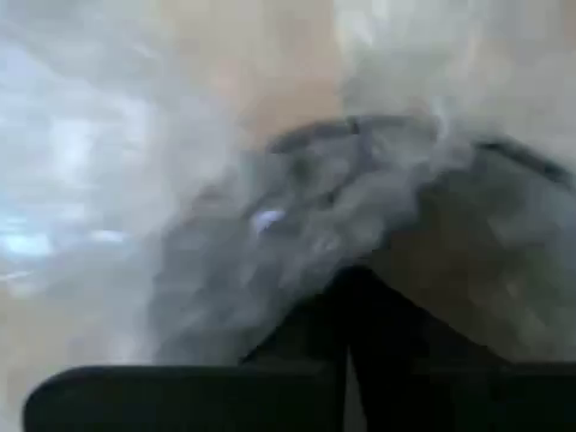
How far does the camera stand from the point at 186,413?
35 mm

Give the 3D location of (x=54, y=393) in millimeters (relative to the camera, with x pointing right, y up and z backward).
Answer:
(-21, -16, -36)

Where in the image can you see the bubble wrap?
(343, 259)

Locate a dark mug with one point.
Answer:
(507, 264)

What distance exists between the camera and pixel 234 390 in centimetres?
3.4

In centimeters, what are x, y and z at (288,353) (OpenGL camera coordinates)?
(0.0, -2.1, -6.1)

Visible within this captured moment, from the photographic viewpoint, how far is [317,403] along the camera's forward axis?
0.034 meters

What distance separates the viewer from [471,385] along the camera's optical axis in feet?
0.132

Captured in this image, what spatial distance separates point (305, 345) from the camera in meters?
0.063

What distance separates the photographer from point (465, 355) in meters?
0.058

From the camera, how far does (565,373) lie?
34mm

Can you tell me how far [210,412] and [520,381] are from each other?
2.8 cm

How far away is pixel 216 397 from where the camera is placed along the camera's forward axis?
0.114 ft
